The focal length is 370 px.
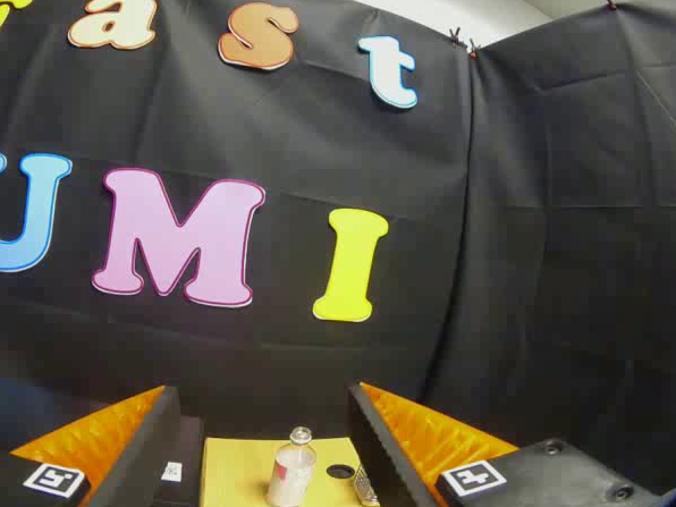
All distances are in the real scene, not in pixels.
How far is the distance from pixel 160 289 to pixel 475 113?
42.72 inches

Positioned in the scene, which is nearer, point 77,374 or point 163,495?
point 163,495

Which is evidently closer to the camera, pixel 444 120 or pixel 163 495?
pixel 163 495

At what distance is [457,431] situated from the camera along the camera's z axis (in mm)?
104

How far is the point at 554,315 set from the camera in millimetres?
811

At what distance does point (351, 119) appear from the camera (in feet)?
2.94

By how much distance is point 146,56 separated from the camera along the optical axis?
0.68m

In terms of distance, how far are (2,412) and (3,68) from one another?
2.941 ft

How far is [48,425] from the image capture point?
30.0 cm

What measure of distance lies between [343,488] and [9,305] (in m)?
0.82

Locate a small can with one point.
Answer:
(365, 487)

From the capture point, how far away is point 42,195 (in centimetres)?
60.4

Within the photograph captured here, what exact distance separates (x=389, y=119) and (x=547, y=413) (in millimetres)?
975

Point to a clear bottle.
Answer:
[292, 473]

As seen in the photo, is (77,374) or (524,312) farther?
(524,312)

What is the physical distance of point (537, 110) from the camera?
897 millimetres

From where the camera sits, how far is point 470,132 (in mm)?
1075

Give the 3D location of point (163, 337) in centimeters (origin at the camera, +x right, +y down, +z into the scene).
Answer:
(-37.0, 21.6, 72.6)

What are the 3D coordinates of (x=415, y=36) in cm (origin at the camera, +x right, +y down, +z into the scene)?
(29.3, -78.8, 99.8)
